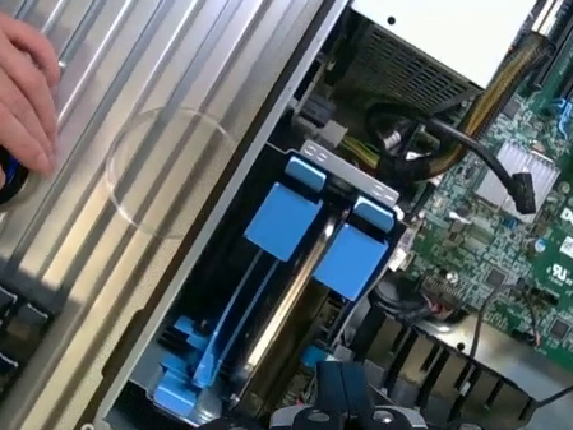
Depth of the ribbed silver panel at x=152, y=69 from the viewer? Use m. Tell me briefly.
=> Close to 0.358 metres.
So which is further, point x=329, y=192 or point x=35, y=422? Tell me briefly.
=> Point x=35, y=422, it's more distant.
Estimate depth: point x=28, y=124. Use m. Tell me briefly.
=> About 0.322 metres from the camera.
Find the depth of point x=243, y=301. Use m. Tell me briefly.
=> 0.233 metres, roughly.
